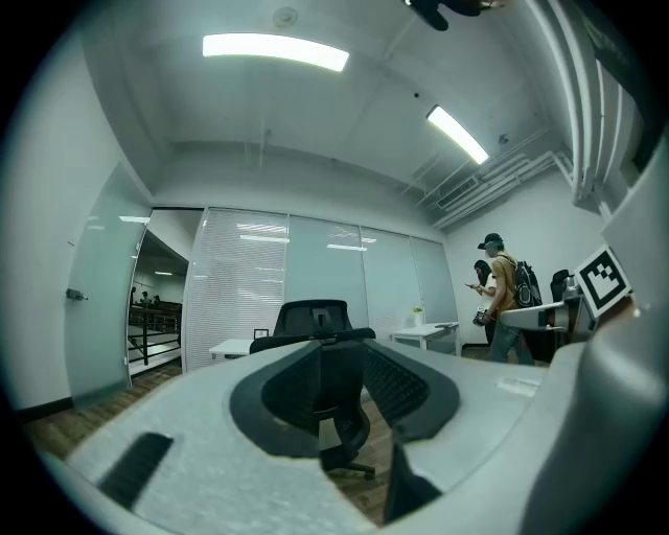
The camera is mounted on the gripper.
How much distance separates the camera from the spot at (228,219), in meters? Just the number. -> 1.70
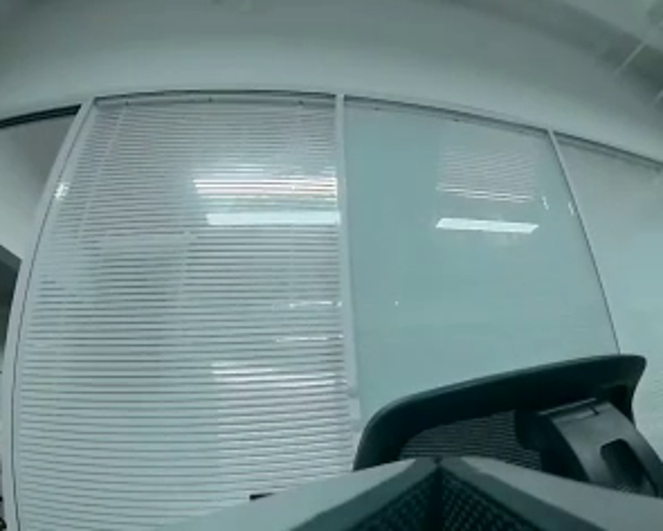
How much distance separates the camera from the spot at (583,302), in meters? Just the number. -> 1.08
